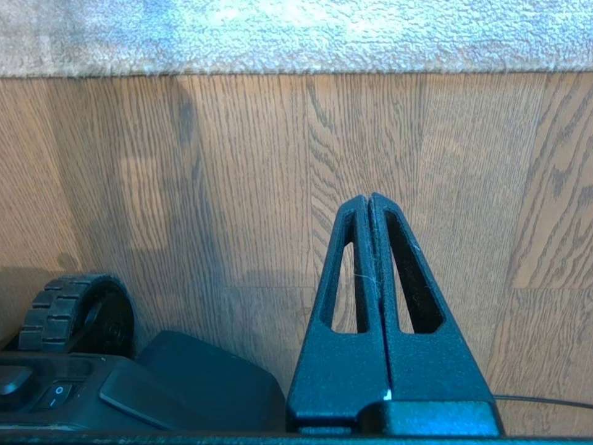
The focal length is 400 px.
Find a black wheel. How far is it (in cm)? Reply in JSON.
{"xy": [80, 317], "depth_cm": 44.3}
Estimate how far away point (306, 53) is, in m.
0.40
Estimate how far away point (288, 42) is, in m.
0.40
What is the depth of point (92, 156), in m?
0.46
